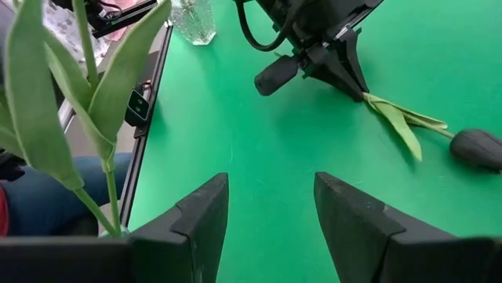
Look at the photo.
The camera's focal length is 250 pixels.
(1) How far would my fingertips travel in a straight line to get to the green leaf at (28, 112), in meters?
Solution: 0.10
